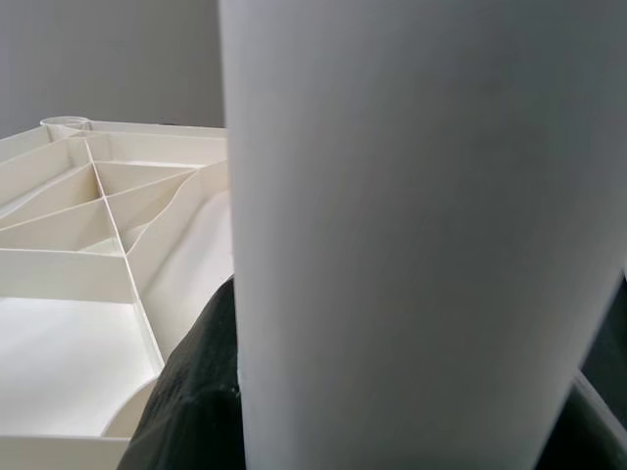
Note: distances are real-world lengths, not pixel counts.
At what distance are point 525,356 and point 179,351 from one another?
2.23 inches

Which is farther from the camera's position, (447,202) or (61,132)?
(61,132)

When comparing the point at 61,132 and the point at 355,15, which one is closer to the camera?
the point at 355,15

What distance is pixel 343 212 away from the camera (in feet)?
0.176

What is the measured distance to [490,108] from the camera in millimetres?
47

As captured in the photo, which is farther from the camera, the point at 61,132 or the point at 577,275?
the point at 61,132

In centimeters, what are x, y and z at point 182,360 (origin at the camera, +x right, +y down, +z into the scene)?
(-2.1, 2.2, 6.5)

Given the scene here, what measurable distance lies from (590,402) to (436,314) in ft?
0.118

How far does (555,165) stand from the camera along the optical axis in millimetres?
50

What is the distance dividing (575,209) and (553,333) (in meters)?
0.022

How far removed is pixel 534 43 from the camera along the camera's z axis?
1.76 inches

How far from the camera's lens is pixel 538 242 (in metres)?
0.054

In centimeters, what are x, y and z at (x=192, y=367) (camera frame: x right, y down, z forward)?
(-1.9, 2.3, 6.3)

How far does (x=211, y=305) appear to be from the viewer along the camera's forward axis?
0.074m

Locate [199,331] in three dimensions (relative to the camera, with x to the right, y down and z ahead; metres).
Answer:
(-0.020, 0.018, 0.069)

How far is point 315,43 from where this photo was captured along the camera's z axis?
4.8cm

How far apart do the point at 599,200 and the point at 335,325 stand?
4.1cm

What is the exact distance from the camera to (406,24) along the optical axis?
45 mm

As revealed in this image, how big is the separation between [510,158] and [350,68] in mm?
23

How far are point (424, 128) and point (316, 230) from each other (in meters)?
0.020

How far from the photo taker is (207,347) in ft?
0.216
